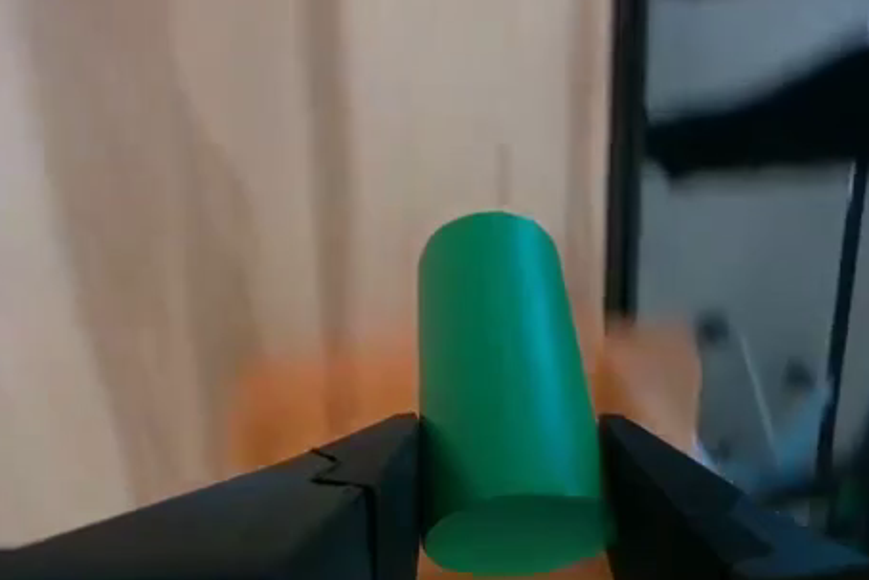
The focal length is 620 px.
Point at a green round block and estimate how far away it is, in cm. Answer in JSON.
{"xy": [512, 437], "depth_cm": 8.7}
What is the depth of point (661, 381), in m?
0.250
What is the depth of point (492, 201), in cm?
27.4
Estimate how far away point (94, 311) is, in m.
0.216
